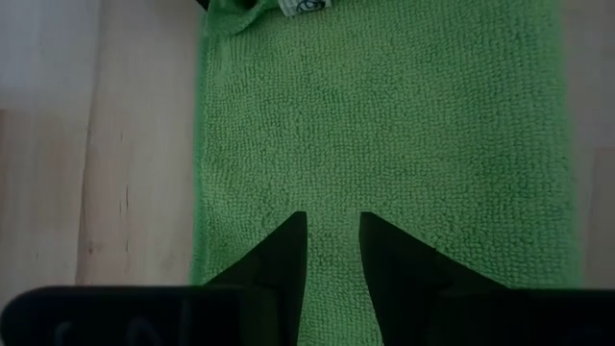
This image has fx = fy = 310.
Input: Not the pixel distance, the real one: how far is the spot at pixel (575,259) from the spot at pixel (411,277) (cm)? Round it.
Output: 9
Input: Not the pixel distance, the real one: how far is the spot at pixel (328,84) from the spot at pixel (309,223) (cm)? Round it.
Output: 6
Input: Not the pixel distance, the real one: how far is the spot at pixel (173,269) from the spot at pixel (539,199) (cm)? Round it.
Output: 17
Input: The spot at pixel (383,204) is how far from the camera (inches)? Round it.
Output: 5
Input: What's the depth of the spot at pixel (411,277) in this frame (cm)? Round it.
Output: 7
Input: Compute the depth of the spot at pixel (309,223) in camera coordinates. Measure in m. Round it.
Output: 0.14
